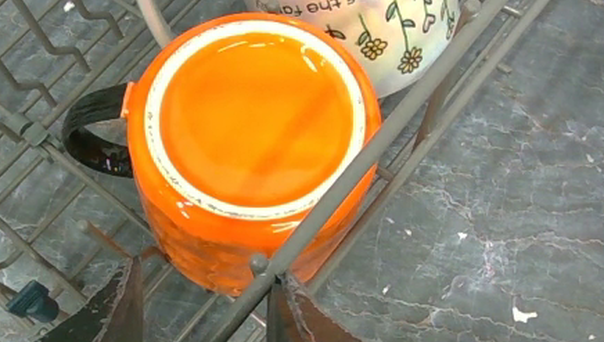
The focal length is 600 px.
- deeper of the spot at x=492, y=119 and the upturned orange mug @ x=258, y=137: The spot at x=492, y=119
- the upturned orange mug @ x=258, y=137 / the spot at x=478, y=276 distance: 16.0 centimeters
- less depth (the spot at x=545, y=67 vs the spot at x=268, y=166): The spot at x=268, y=166
